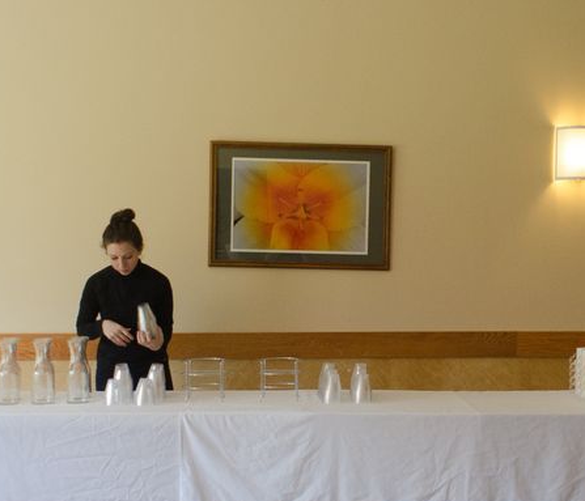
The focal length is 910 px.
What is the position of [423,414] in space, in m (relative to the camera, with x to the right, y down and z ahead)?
(0.51, 0.64, 3.56)

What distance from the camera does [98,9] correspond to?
470cm

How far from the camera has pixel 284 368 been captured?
473 cm

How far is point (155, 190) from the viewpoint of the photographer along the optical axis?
471 cm

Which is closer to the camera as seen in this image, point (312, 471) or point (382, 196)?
point (312, 471)

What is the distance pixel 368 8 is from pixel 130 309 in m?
2.01

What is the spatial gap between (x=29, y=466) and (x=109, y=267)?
3.31ft

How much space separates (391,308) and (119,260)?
1551 millimetres

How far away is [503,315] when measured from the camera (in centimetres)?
485

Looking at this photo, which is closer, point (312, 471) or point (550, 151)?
point (312, 471)

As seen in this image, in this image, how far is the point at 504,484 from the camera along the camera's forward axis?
11.6 feet

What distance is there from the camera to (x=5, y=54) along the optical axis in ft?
15.3

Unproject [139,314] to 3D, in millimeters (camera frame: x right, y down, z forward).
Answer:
(-647, 272, 3860)

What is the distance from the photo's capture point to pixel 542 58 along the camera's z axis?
4853 mm

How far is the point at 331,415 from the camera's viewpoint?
11.6 ft

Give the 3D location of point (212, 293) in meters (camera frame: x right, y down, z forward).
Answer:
(-0.42, 0.23, 4.76)

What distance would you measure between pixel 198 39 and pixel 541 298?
2254 mm

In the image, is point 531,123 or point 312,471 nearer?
point 312,471

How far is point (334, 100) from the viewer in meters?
4.77

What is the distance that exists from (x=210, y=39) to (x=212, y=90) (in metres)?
0.26

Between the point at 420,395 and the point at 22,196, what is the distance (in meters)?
2.25
